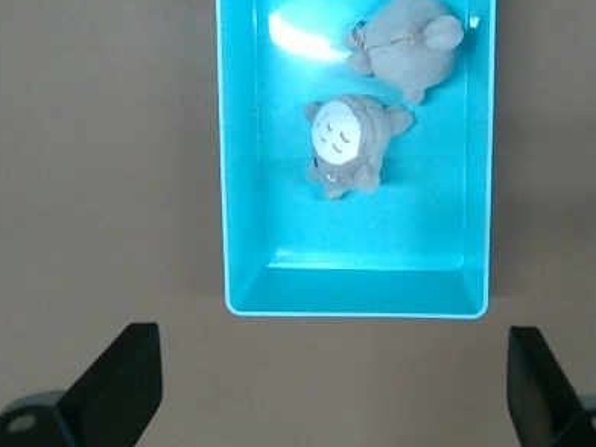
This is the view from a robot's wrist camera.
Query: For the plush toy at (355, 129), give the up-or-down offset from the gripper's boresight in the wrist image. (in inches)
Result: 1.4 up
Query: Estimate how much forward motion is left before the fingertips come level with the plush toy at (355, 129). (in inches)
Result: 15.3
